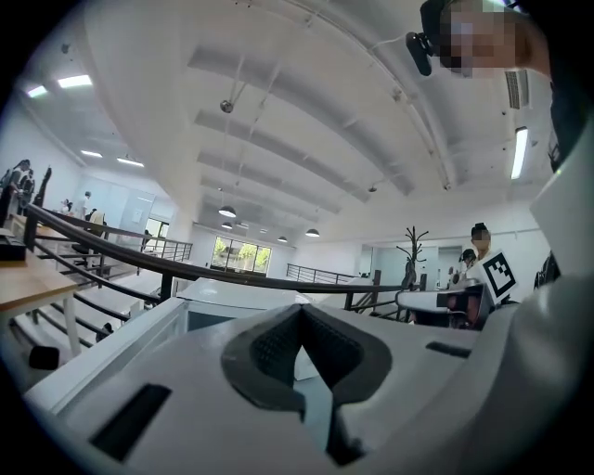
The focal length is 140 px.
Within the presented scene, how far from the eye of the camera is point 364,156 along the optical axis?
2660 millimetres

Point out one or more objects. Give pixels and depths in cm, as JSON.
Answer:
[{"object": "microwave", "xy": [238, 295], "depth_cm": 41.3}]

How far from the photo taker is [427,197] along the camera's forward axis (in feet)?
11.109

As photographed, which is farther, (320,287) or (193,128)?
(193,128)

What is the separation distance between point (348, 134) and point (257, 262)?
5588 millimetres

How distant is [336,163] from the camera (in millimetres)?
3427

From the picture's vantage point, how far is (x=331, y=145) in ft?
9.361

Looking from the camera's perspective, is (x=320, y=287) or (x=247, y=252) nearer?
(x=320, y=287)

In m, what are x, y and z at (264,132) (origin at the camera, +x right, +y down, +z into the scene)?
(-0.778, -2.423, 2.776)

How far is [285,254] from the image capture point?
630.3cm

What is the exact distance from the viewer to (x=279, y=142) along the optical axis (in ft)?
10.059

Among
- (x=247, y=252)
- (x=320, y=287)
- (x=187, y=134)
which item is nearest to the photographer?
(x=320, y=287)

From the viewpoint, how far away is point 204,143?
9.663 ft

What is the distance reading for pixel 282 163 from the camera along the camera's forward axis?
3.688 m

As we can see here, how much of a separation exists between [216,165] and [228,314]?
4617mm

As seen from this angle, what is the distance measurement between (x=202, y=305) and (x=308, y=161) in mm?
3967

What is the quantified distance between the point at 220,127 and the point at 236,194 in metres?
2.573

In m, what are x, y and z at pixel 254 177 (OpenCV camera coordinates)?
(-1.395, -1.876, 4.178)
